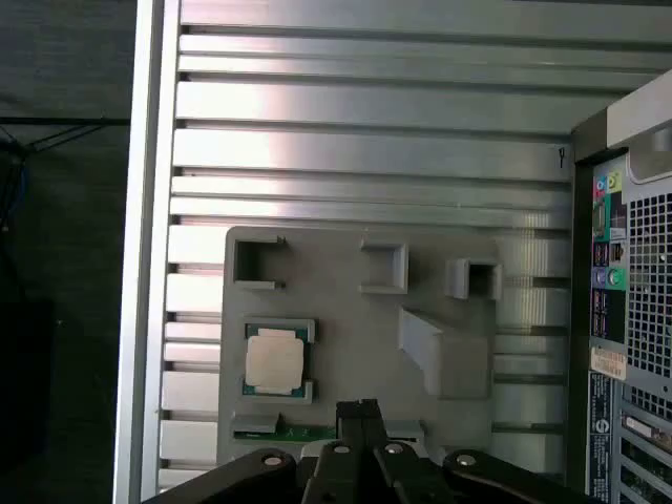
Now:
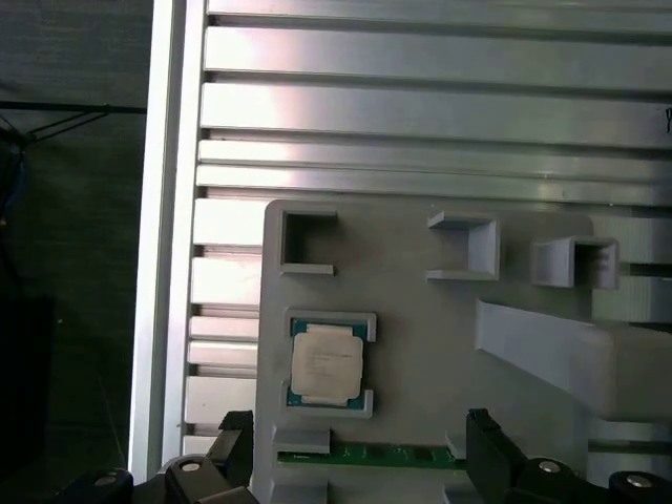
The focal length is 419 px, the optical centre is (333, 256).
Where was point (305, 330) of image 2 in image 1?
[257, 333]
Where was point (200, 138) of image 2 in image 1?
[173, 175]
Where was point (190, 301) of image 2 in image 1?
[166, 310]
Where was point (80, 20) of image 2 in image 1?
[77, 35]
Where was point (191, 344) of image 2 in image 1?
[167, 345]
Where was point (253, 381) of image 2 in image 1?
[217, 375]
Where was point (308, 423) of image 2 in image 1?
[261, 409]
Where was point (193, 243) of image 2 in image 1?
[168, 262]
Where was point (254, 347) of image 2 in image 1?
[218, 347]
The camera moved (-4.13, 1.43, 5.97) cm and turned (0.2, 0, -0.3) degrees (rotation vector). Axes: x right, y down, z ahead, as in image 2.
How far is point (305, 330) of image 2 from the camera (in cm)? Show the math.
Match in image 1: (257, 333)
Lens distortion: small
Corrected for the turn = (257, 333) rotated by (-0.2, 0, 0.3) degrees = (257, 334)
Parallax in x = 257 - 305 = -48 px
Pixels from centre = 257 - 333 = -76 px
Depth = (focal length * move right - pixels from centre * move ahead) / parallax = (419 * (-4.13) - (-76) * 5.97) / (-48) = (-1730.47 - (-453.72)) / (-48) = -1276.75 / (-48) = 26.6 cm
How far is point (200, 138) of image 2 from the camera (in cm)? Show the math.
Match in image 1: (173, 175)
Lens distortion: small
Corrected for the turn = (173, 175) rotated by (-0.2, 0, 0.3) degrees = (174, 176)
Parallax in y = 176 - 138 = 38 px
Pixels from centre = 176 - 256 = -80 px
Depth = (focal length * move down - pixels from centre * move ahead) / parallax = (419 * 1.43 - (-80) * 5.97) / 38 = (599.17 - (-477.6)) / 38 = 1076.77 / 38 = 28.3 cm
